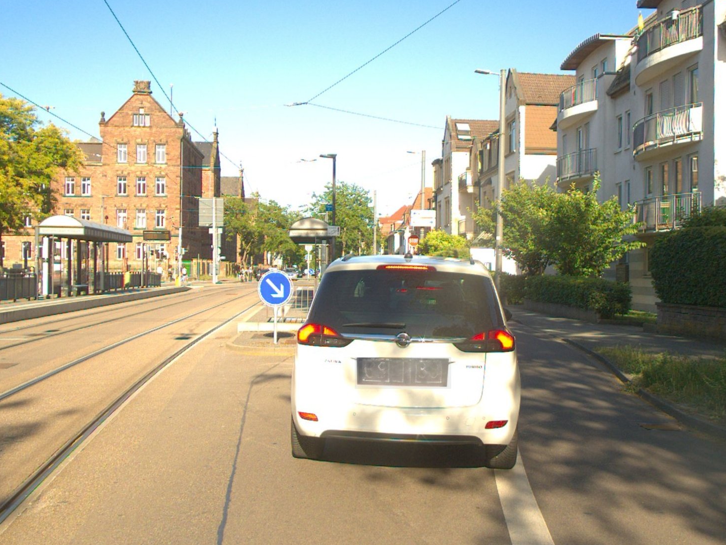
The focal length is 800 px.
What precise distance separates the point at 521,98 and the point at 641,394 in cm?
4134

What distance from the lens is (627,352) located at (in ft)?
45.1

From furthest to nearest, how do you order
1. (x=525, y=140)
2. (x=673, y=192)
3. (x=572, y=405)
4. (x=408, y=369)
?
(x=525, y=140) > (x=673, y=192) > (x=572, y=405) > (x=408, y=369)

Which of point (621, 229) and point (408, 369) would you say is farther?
point (621, 229)

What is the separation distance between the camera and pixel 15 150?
56.6m

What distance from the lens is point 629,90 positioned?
32978mm

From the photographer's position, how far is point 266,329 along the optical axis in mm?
17684

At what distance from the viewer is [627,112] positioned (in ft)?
109

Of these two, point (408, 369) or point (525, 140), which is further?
point (525, 140)

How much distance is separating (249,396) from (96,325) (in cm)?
1304

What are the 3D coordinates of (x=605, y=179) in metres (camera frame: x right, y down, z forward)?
(10.45, -3.82, 34.43)

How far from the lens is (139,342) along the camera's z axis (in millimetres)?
16625

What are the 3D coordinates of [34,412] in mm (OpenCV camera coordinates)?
(-3501, 1417, 8581)

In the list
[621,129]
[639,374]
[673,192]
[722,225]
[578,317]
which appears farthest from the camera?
[621,129]

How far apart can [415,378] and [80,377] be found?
7.02m

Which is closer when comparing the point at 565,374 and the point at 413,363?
the point at 413,363

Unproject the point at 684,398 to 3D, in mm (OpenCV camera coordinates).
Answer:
(3916, 1468, 9761)

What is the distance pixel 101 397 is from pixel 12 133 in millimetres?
52656

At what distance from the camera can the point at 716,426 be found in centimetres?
822

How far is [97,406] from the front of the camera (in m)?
9.02

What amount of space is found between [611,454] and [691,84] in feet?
74.5

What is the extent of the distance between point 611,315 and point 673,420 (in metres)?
15.1

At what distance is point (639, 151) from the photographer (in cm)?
2885
